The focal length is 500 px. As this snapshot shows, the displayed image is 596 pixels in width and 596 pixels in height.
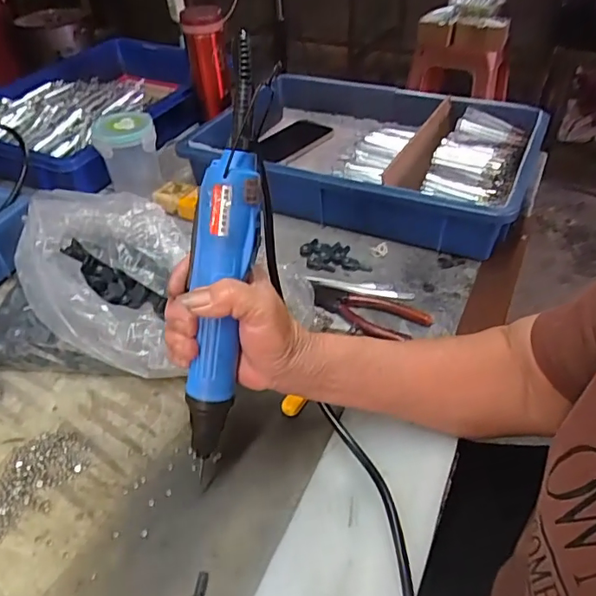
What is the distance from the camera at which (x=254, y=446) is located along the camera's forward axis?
41.2cm

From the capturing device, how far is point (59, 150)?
68.9cm

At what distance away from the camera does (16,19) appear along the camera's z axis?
84.94 inches

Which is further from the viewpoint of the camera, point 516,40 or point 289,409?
point 516,40

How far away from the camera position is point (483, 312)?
506 mm

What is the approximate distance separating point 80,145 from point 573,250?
1.267m

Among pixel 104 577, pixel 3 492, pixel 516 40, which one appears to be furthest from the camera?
pixel 516 40

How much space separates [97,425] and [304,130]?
55.4cm

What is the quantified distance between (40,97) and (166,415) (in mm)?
626

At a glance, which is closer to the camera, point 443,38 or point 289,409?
point 289,409

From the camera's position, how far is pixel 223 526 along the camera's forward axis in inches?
14.42

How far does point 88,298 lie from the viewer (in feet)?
1.495

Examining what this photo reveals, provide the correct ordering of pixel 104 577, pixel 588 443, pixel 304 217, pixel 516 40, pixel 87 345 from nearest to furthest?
1. pixel 588 443
2. pixel 104 577
3. pixel 87 345
4. pixel 304 217
5. pixel 516 40

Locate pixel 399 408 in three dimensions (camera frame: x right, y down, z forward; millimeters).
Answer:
(76, 82, 375)

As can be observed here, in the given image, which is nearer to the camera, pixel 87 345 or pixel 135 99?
pixel 87 345

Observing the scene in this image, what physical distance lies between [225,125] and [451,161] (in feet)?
0.997

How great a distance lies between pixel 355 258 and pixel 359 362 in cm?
23.9

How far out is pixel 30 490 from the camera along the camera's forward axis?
0.391 m

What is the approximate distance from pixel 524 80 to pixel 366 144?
121.8cm

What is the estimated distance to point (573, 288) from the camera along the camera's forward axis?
49.71 inches

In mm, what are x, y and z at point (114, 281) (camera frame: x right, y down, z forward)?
(-195, -17, 536)

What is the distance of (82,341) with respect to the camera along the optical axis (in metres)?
0.454

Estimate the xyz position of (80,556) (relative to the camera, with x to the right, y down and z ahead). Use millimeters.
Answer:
(-153, 182, 356)
